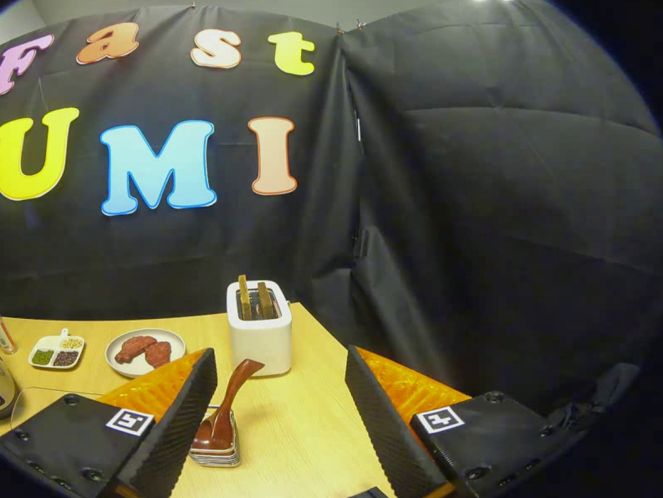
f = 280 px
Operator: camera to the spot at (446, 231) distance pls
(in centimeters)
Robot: 75.7
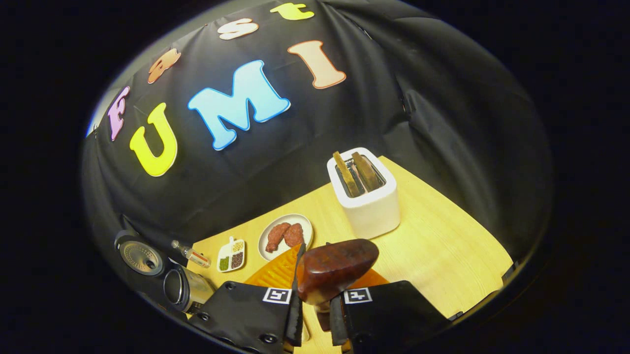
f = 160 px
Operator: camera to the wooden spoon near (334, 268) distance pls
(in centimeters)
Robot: 5.8
